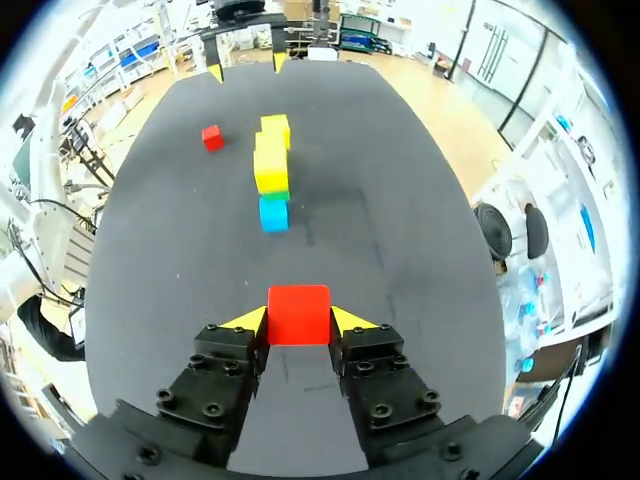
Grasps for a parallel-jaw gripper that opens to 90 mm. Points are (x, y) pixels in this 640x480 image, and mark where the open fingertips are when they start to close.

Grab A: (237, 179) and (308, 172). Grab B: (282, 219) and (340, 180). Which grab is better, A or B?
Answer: A

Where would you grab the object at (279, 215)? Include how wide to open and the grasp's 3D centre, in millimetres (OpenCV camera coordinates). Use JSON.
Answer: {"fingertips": [[250, 166], [296, 164]], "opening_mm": 53, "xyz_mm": [-38, -75, 225]}

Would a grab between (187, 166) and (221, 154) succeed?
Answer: No

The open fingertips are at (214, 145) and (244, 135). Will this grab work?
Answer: No

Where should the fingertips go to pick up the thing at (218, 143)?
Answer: [[200, 146], [228, 137]]

